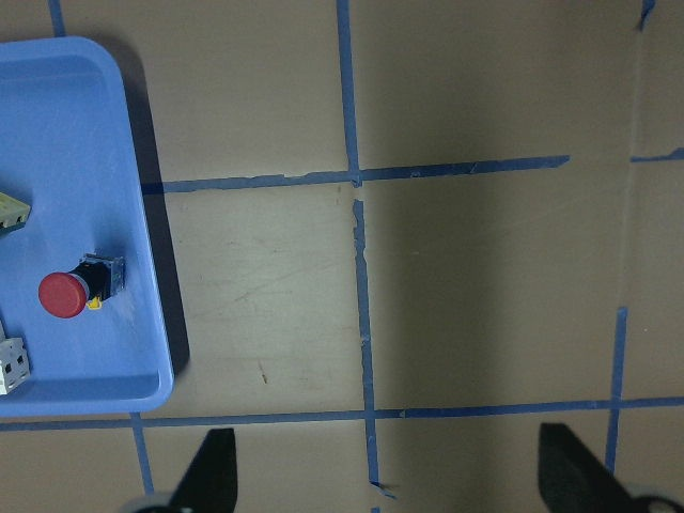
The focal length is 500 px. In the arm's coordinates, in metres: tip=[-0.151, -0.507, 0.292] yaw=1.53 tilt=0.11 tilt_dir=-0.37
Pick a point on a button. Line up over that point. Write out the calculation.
Button: pixel (62, 298)
Where the gripper would land: (372, 250)
Error right in the picture ≈ -0.246 m
Error up in the picture ≈ -0.020 m
Picture right, in the arm's axes = (cos(yaw), sin(yaw)) = (cos(1.53), sin(1.53)) = (0.041, 0.999)
Picture up, in the arm's axes = (-sin(yaw), cos(yaw)) = (-0.999, 0.041)
Move = error right * picture right + error up * picture up = -0.246 * (0.041, 0.999) + (-0.020) * (-0.999, 0.041) = (0.010, -0.247) m
Target = tip + move = (-0.151, -0.507) + (0.010, -0.247) = (-0.141, -0.754) m
Distance to move = sqrt(0.010^2 + (-0.247)^2) = 0.247 m
Lined up already (within 0.02 m)? 0.247 >= 0.02, so no
